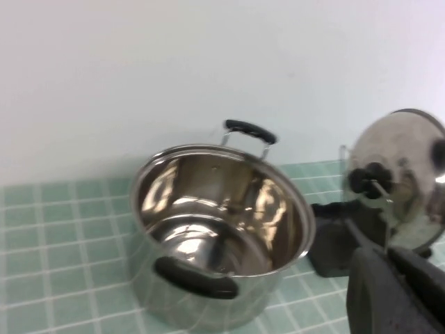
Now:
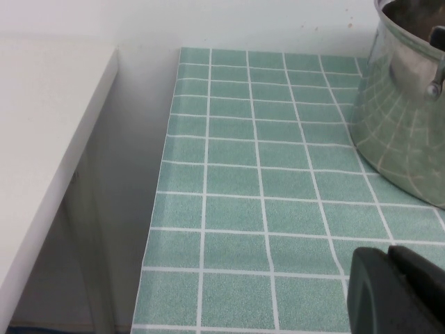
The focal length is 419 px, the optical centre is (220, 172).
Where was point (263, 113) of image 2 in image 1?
[54, 261]
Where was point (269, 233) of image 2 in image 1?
out of view
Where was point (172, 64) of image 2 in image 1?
out of view
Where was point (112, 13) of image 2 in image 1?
out of view
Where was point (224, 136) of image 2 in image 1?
[18, 298]
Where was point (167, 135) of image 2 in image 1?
out of view
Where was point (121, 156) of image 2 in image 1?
out of view
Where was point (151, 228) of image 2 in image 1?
out of view
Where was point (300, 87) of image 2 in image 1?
[86, 221]
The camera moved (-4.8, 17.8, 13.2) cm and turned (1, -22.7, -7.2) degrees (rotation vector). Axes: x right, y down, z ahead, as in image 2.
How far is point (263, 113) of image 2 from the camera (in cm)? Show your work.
In image 1: (54, 261)
Lens distortion: small
With the camera's turn undone = (54, 261) rotated by (-1, 22.7, 7.2) degrees = (218, 252)
Shift in y = 252 − 113 = 139 px
Pixels from centre = 252 − 172 = 80 px
Depth = (focal length × move down − pixels from centre × move ahead) ÷ shift = (419 × 17.8 − 80 × 13.2) ÷ 139 = (7458.2 − 1056) ÷ 139 = 6402.2 ÷ 139 = 46.1 cm
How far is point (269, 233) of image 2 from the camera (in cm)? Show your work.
In image 1: out of view, so can't triangulate
Depth ≈ 32.5 cm
